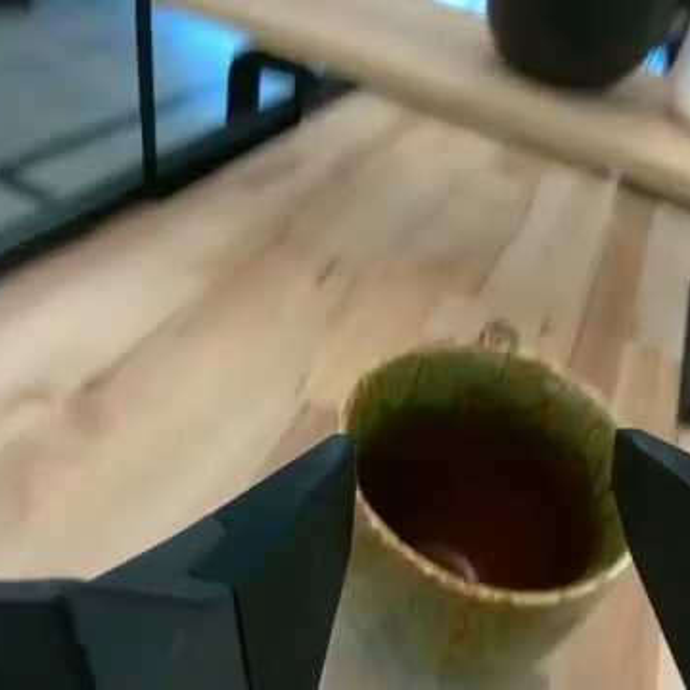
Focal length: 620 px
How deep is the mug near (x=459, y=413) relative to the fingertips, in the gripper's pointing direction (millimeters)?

120 millimeters.

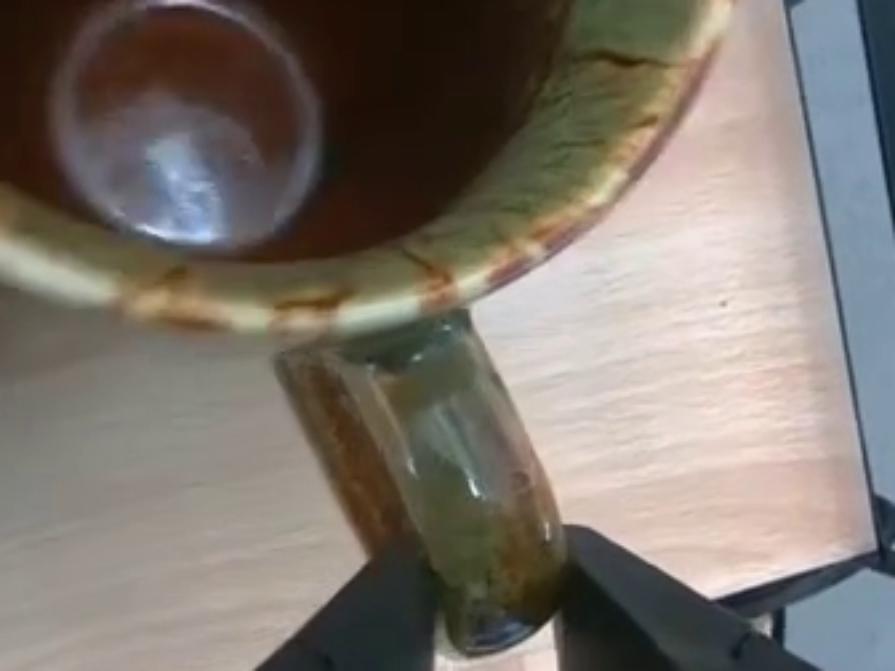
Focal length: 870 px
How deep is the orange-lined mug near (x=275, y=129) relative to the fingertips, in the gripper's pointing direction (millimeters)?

79 millimeters.

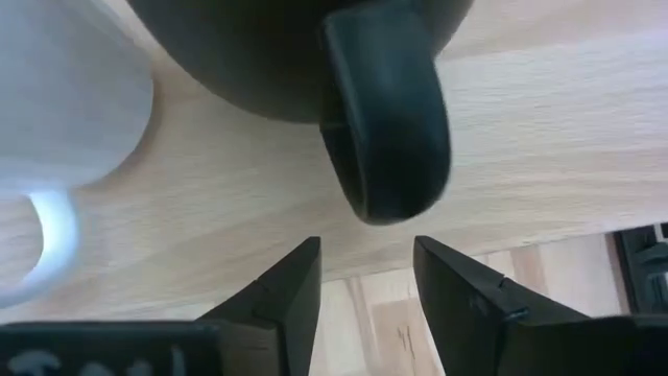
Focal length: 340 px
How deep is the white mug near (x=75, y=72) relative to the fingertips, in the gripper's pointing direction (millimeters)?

6 millimeters.

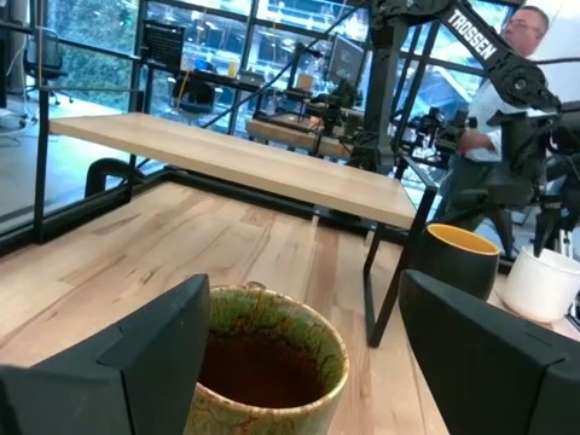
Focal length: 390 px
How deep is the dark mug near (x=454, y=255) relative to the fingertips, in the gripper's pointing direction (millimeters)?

317 millimeters.

